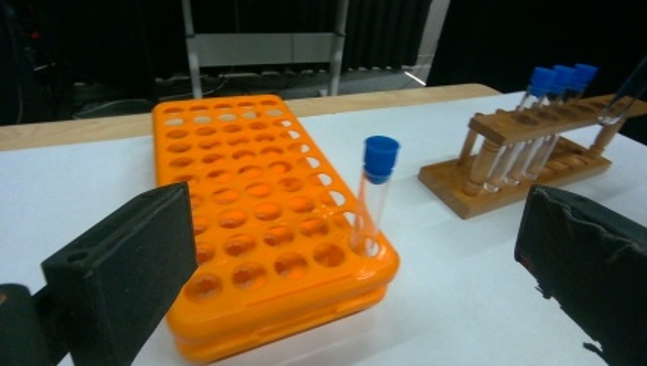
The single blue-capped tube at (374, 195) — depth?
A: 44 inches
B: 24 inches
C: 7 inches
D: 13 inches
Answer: C
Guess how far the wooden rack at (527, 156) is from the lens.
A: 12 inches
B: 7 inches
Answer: A
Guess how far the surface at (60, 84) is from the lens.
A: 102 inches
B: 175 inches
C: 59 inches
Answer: C
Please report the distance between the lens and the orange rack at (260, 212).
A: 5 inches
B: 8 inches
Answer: B
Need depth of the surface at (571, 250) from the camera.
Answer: 3 inches
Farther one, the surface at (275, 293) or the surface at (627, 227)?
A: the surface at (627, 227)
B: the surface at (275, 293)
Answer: B
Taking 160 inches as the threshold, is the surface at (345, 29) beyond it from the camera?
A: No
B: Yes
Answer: A
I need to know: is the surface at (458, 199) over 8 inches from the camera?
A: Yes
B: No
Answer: A
